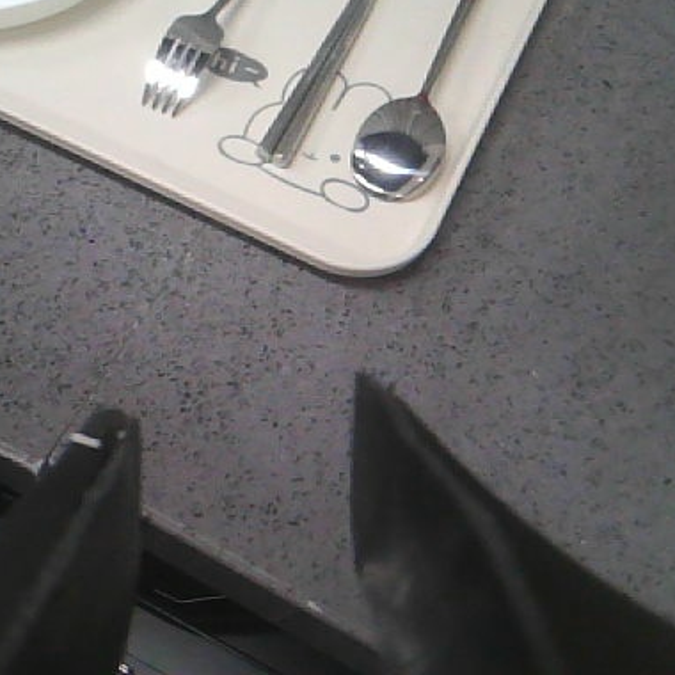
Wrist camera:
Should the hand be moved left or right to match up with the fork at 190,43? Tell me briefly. left
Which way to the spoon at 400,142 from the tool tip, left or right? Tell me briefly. Going by the photo, right.
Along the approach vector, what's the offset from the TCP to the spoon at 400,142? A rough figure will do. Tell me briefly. The spoon at 400,142 is 255 mm ahead.
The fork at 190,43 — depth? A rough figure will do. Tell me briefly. Looks like 387 mm.
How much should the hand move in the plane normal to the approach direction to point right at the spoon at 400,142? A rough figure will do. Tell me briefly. Move 64 mm to the right and 24 mm down.
